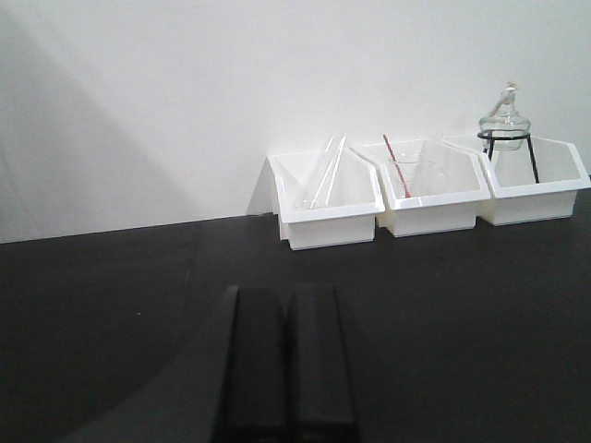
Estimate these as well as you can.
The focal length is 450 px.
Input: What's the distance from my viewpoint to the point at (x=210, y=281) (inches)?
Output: 24.2
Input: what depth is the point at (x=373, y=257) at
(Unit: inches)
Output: 25.1
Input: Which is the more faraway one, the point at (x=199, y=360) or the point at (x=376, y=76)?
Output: point at (x=376, y=76)
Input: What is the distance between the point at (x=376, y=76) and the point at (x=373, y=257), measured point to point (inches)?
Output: 14.6
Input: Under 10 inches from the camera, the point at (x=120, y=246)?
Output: no
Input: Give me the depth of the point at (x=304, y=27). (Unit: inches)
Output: 31.5
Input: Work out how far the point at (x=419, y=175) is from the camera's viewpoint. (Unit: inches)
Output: 34.2
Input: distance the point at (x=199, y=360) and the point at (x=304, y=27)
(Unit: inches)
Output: 31.2
